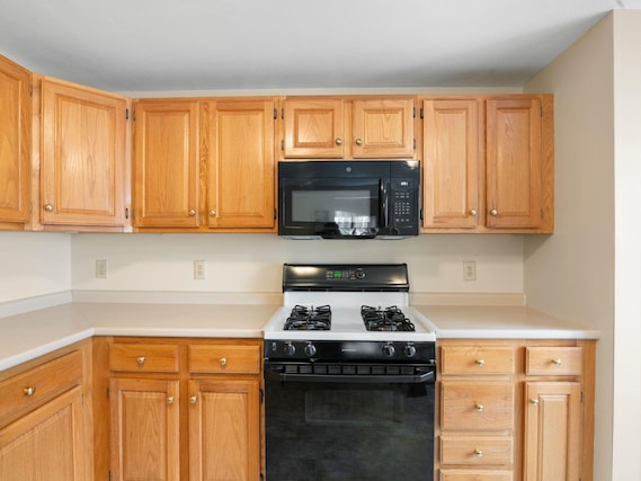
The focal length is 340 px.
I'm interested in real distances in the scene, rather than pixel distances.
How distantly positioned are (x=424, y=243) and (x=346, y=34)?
1.28 m

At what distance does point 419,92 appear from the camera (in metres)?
2.13

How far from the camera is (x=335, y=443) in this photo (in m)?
1.55

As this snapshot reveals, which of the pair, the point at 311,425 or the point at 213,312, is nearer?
the point at 311,425

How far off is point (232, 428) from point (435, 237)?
1577 mm

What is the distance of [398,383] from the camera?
1528 mm

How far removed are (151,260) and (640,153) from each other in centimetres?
267

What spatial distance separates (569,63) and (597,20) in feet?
0.72

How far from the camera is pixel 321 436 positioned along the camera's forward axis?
61.1 inches

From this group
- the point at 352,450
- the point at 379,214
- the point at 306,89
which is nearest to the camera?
the point at 352,450

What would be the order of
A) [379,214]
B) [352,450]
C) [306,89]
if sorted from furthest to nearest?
[306,89], [379,214], [352,450]

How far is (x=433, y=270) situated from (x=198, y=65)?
6.10 feet

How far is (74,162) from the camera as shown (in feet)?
5.74

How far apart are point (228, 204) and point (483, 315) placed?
5.13 feet

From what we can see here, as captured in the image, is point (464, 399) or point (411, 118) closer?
point (464, 399)

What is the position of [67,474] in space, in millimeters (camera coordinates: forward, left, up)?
(1470, 1095, -1014)

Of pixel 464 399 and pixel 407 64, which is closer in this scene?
pixel 464 399

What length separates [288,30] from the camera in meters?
1.59

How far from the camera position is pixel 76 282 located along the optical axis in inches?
89.7

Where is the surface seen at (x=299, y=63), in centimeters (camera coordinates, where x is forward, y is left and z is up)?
(186, 12, 98)

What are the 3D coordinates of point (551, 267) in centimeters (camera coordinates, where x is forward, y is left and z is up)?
(186, -129, -15)

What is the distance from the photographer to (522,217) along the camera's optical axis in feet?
6.05

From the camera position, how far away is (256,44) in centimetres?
169
